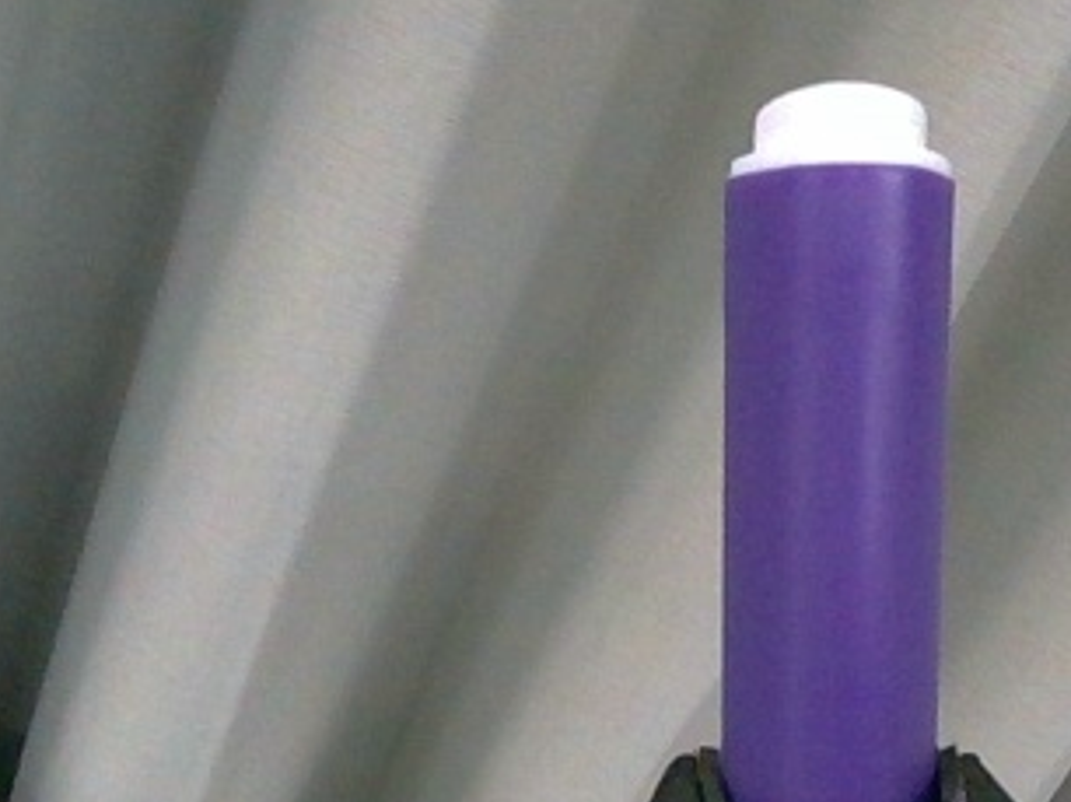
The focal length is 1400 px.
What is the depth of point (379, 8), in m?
0.322
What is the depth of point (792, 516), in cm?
8.9
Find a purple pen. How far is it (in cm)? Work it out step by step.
Pixel: (838, 208)
Endpoints: (721, 710), (934, 712)
Apparent span = sqrt((934 - 721)^2 + (712 - 710)^2) = 213 px
Physical span: about 1.4 cm
Depth = focal length * physical span / apparent span = 1400 * 1.4 / 213 = 9.2 cm
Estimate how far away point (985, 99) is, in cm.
35.2
